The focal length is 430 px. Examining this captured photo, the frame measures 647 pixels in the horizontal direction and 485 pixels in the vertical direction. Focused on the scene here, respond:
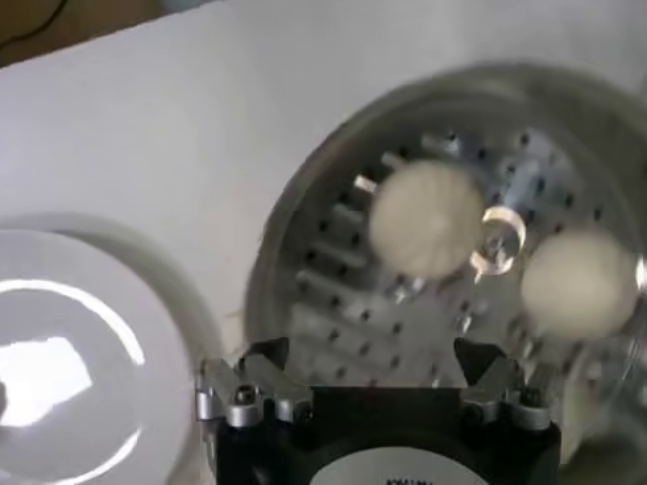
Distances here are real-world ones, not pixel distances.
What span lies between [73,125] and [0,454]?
33.9 centimetres

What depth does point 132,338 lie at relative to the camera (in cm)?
44.5

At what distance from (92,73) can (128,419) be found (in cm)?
34.8

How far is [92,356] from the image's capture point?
45.0cm

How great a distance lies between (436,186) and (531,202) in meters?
0.091

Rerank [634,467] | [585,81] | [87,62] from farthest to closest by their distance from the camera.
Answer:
[87,62], [634,467], [585,81]

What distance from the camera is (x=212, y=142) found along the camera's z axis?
0.438 m

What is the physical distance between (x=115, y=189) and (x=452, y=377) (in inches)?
14.19

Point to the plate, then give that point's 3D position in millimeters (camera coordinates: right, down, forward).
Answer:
[46, 356], at (-277, 115, 450)

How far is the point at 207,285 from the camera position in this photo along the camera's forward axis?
0.451m

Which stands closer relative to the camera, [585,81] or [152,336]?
[585,81]

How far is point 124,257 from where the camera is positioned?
1.463ft

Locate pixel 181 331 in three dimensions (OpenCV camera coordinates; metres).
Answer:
(-0.146, 0.092, 0.454)

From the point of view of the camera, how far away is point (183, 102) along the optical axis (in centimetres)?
43.4

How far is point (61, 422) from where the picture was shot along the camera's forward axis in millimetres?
457

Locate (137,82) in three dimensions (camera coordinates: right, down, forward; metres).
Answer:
(-0.180, -0.155, 0.431)

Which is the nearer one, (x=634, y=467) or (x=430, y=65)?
(x=634, y=467)

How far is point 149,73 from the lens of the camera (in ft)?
1.412
